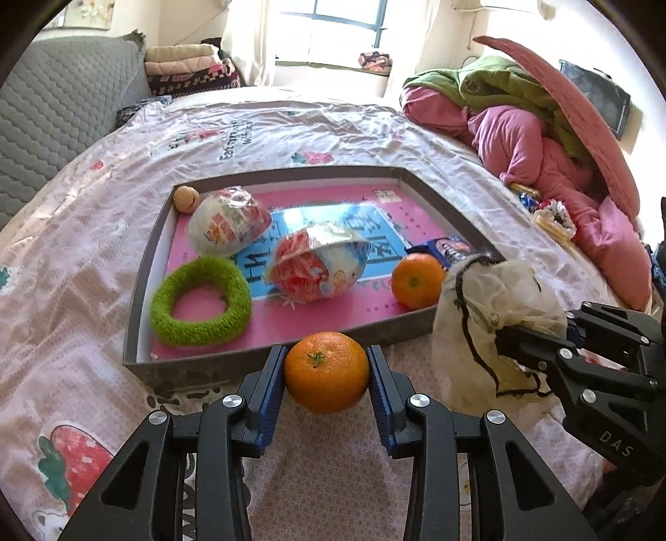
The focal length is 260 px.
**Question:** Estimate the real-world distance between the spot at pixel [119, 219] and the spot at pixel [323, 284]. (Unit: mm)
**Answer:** Approx. 262 mm.

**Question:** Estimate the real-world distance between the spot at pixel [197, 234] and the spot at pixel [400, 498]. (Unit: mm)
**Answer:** Approx. 225 mm.

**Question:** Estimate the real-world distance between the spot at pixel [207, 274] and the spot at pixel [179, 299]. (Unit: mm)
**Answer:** Approx. 29 mm.

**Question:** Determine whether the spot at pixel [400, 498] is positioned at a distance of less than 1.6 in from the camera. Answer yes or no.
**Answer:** No.

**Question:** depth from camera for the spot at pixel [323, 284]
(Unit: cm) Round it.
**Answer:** Approx. 16 cm.

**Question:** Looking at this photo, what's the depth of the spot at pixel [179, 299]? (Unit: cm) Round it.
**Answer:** Approx. 17 cm.

